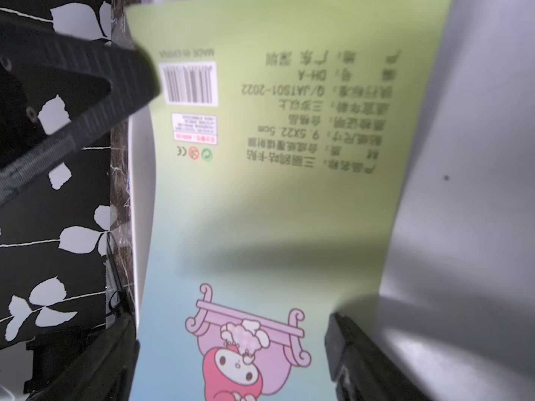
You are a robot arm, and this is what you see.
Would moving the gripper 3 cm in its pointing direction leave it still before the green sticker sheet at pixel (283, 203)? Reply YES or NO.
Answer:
NO
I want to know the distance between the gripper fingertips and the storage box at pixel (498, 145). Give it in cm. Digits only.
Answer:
9.2
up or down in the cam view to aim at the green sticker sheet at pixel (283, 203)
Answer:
up
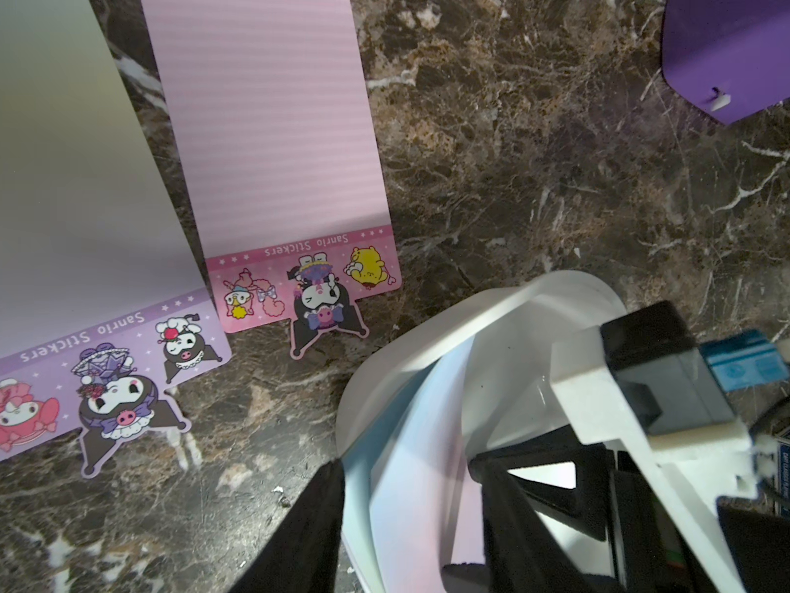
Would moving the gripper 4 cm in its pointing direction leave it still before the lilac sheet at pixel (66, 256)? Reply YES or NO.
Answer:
YES
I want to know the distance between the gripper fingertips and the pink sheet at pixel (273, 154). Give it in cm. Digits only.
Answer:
14.7
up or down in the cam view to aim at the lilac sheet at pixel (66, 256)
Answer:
up
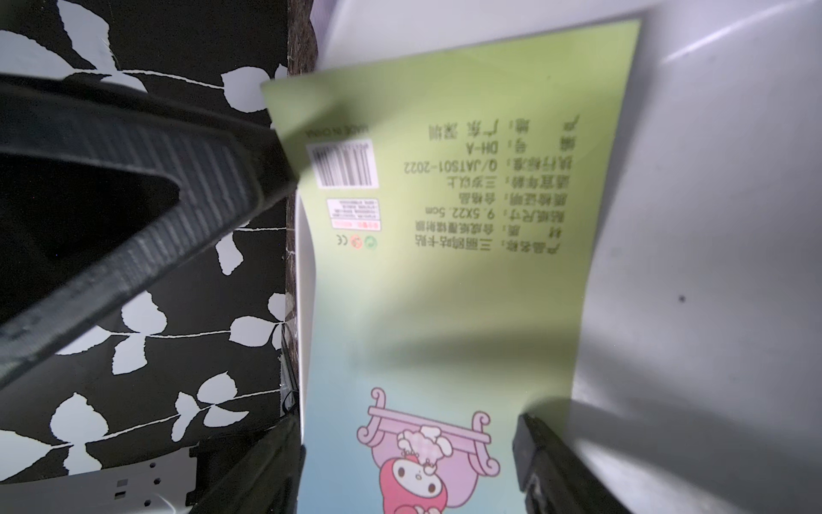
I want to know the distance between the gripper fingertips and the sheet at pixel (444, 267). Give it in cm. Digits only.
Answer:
5.3
